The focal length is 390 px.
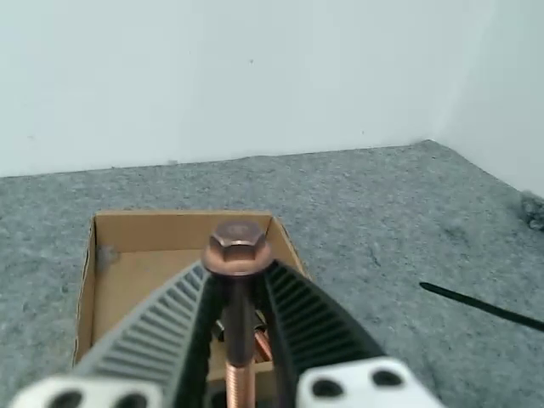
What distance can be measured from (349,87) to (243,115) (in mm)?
202

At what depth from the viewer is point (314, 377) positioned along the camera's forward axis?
0.074 m

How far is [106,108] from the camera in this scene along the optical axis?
53.8cm

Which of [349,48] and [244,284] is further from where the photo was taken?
[349,48]

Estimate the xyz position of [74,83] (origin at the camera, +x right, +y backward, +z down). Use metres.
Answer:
(-0.248, -0.503, -0.155)

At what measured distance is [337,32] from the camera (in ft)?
2.006

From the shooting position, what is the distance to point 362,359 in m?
0.083

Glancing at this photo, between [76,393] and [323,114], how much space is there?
26.48 inches

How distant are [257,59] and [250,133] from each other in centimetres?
12.4

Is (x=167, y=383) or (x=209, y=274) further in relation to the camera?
(x=209, y=274)

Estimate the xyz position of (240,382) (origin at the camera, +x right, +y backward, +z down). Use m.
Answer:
(-0.009, -0.150, 0.069)

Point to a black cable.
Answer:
[481, 305]

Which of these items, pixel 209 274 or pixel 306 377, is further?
pixel 209 274

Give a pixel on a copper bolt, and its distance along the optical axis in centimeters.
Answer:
[236, 246], 11.3 centimeters

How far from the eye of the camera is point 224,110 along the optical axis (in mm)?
613

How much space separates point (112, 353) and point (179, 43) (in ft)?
1.686

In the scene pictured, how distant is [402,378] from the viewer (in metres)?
0.075

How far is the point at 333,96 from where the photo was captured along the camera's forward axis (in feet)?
2.240

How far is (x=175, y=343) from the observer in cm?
8.6
